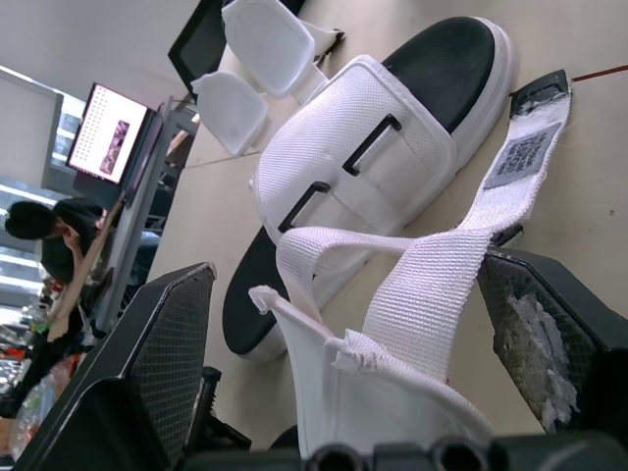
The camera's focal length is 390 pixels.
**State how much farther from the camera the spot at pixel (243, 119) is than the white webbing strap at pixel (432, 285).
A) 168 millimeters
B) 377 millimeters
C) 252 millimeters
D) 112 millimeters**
A

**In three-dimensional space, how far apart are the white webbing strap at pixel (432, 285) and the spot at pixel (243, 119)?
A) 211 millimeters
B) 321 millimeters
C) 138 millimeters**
A

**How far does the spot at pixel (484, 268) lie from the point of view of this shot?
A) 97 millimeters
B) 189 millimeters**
A

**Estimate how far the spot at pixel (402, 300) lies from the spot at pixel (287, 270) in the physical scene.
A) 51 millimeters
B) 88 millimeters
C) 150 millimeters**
A

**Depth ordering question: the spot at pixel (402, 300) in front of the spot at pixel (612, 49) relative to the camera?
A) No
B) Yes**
B

